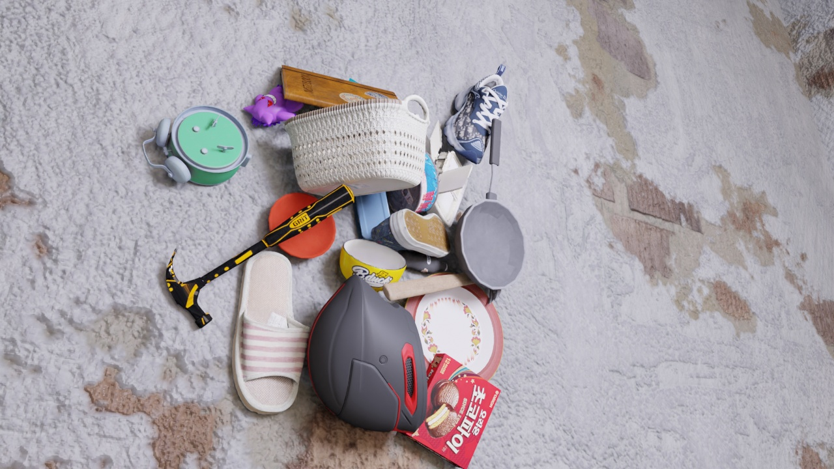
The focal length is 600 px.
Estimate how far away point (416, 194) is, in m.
1.12
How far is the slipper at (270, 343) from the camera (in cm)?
95.0
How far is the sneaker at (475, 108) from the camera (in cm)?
129.1
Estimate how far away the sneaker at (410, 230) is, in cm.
110.6
